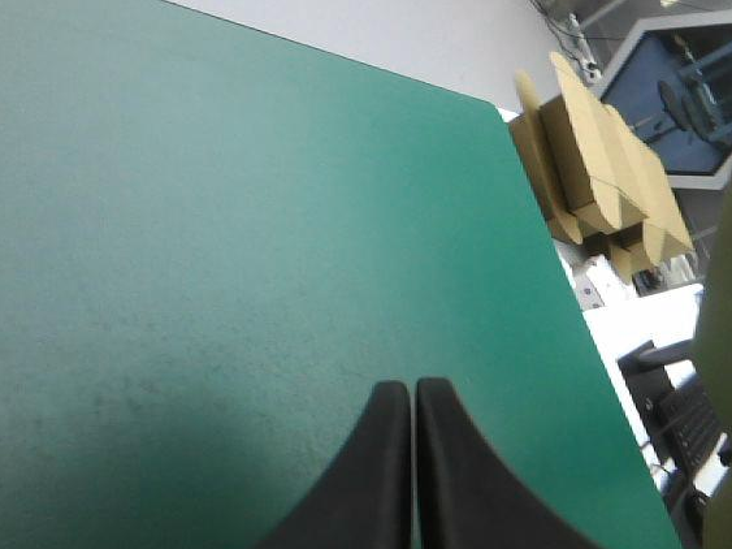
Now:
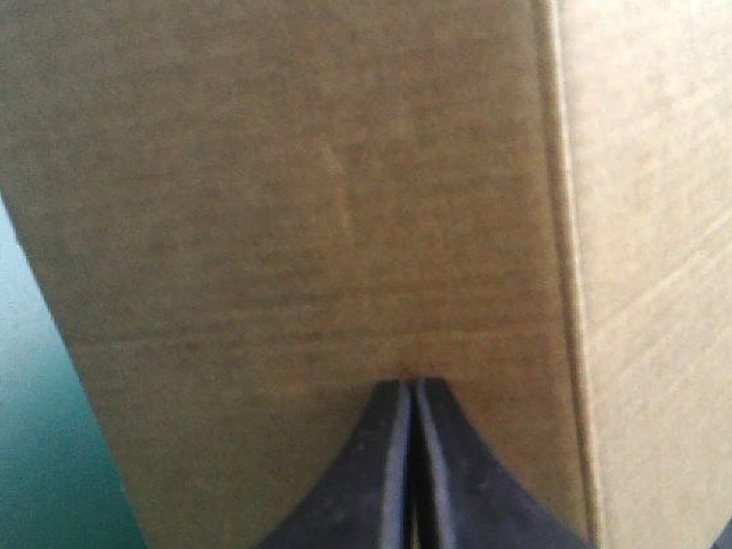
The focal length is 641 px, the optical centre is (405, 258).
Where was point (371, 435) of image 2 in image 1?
on the gripper
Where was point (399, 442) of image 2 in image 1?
on the gripper
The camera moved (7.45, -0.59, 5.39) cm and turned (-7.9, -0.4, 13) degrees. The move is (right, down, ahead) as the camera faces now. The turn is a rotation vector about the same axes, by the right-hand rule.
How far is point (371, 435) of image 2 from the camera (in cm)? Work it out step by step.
Same point in image 1: it moves with the camera, so can't triangulate
Depth ≈ 9.4 cm
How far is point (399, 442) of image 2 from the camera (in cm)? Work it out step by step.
Same point in image 1: it moves with the camera, so can't triangulate
Depth ≈ 9.2 cm
